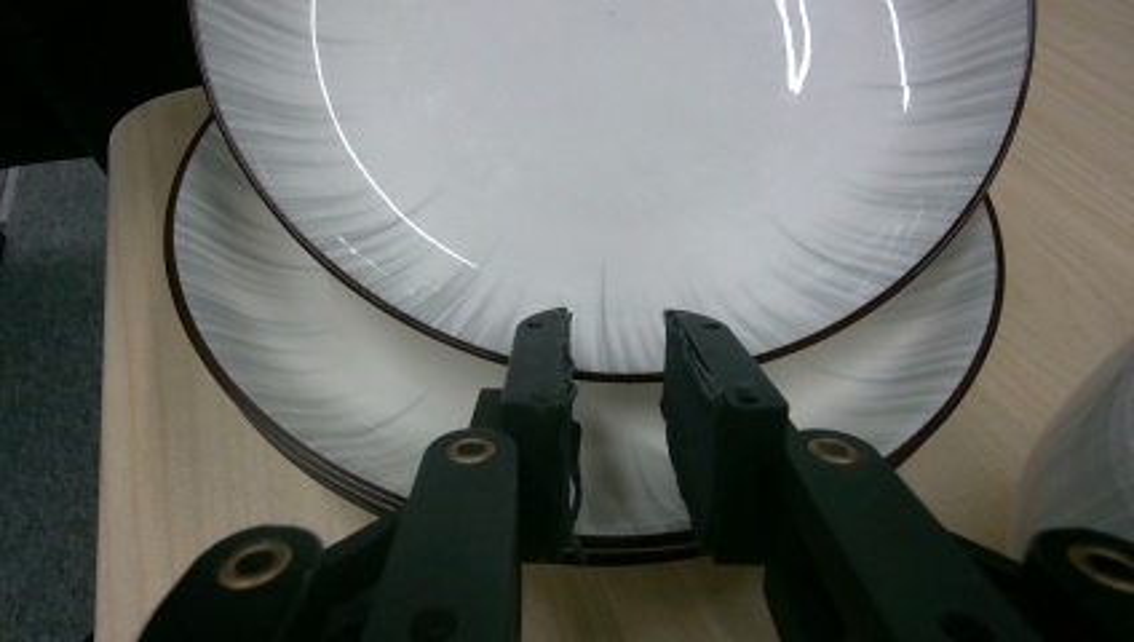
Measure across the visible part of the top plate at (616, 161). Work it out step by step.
True size ≈ 13.5 cm
Edges: (258, 188), (982, 188)
Apparent size = 982 − 258 = 724 px
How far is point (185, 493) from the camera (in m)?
0.12
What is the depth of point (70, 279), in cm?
95.3
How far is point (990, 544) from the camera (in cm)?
12.1
